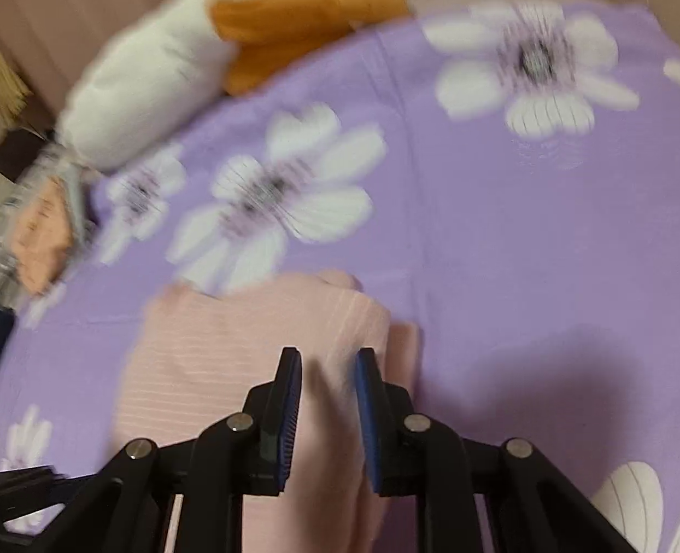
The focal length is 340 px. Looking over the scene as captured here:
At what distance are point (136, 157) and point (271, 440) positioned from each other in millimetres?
547

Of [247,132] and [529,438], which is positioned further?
[247,132]

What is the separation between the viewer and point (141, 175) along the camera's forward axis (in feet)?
1.49

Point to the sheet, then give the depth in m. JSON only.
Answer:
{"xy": [521, 256], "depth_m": 0.175}

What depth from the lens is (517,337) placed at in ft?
0.49

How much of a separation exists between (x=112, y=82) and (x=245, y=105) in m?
0.22

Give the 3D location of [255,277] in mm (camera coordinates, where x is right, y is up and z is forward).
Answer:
(-66, 0, 258)

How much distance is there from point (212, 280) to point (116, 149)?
0.35 meters

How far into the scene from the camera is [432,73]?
0.29m

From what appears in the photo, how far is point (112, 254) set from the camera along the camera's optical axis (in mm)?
431

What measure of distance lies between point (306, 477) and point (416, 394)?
0.224 ft

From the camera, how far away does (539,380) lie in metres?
0.13

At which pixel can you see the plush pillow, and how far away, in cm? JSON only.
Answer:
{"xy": [155, 81], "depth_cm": 34.3}

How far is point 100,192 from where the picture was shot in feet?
1.70

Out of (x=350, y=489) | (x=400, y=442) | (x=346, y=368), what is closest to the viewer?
(x=400, y=442)

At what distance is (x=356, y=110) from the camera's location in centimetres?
33.1

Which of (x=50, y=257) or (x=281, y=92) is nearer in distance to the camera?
(x=281, y=92)

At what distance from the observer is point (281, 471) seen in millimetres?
68

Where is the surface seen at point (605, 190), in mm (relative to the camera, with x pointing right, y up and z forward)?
(181, 58, 171)
